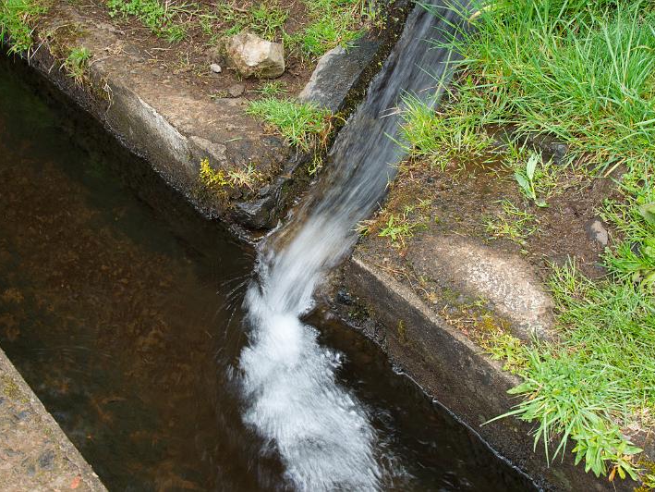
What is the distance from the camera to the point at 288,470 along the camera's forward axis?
2.95 m

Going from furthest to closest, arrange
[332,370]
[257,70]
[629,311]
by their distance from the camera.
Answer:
[257,70]
[332,370]
[629,311]

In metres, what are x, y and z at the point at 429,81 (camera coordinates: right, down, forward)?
(0.61, -0.98, 4.07)

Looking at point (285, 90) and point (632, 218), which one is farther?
point (285, 90)

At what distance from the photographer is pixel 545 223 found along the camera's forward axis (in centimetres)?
317

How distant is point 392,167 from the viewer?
12.8 ft

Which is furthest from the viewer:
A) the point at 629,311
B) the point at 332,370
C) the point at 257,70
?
the point at 257,70

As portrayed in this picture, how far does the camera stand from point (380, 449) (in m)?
3.03

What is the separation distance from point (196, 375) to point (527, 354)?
4.98 feet

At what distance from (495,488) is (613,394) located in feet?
2.25

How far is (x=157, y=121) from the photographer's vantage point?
3.93m

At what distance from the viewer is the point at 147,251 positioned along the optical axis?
378 centimetres

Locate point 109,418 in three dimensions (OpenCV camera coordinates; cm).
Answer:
(-96, 76, 303)

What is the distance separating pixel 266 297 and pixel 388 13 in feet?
6.52

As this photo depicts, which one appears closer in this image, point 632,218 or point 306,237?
point 632,218

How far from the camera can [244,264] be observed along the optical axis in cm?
375

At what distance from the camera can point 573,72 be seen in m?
3.32

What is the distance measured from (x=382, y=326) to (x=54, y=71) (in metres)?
2.95

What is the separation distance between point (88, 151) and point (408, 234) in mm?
2273

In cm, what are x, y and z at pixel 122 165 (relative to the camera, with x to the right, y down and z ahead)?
(-128, -50, 426)

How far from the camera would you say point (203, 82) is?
162 inches

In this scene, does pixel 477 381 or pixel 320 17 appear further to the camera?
pixel 320 17

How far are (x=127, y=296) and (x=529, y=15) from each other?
101 inches
